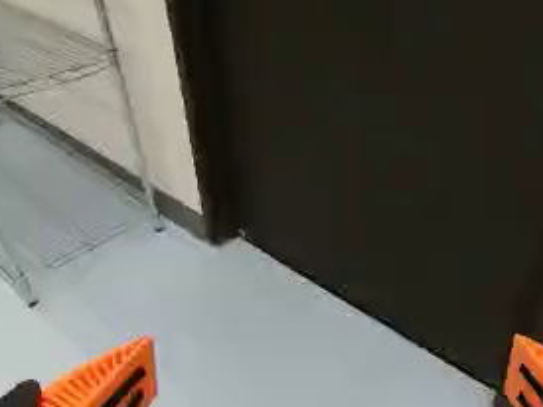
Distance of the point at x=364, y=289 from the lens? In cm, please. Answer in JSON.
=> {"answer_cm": 111.1}
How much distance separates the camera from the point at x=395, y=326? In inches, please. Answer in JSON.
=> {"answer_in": 42.3}
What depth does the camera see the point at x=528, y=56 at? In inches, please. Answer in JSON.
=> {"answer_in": 24.9}
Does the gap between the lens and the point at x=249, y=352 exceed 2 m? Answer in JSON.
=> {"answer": false}
